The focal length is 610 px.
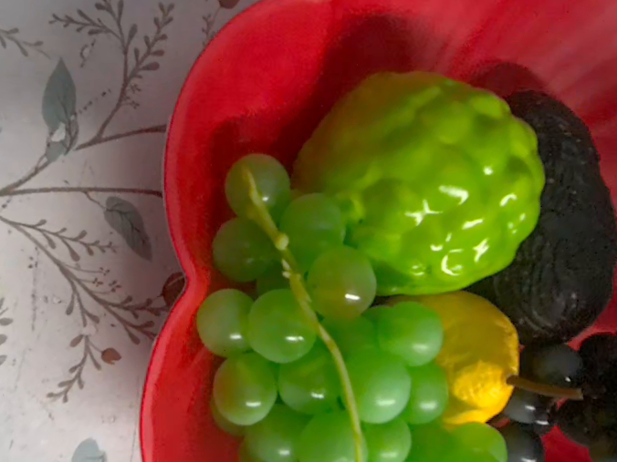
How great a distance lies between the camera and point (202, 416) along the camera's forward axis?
0.181 metres

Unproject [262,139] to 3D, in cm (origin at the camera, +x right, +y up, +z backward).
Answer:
(-1.7, 2.8, -20.6)

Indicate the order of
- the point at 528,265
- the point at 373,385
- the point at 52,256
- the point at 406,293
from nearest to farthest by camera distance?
the point at 373,385
the point at 52,256
the point at 406,293
the point at 528,265

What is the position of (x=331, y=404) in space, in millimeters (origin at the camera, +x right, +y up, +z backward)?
(5, -45, -167)

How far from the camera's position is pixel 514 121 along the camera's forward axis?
195 mm

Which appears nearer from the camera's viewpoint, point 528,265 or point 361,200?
point 361,200

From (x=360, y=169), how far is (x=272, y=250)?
0.035m

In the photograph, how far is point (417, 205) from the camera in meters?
0.181

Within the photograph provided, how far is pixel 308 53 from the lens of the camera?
0.196 meters

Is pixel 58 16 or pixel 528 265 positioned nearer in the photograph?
pixel 58 16

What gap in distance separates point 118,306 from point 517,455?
0.477 ft

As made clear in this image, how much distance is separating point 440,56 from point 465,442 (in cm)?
13.7

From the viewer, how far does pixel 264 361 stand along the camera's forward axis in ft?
0.559

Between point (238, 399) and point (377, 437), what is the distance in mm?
39

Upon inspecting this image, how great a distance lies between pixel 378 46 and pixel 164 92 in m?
0.080

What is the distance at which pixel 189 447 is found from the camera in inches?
6.73

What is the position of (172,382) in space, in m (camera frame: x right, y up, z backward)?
(-0.037, -0.039, -0.161)

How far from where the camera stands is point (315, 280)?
162mm

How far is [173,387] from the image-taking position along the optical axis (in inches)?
6.41

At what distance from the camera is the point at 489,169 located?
0.183 m

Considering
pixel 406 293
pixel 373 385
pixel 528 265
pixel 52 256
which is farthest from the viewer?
pixel 528 265
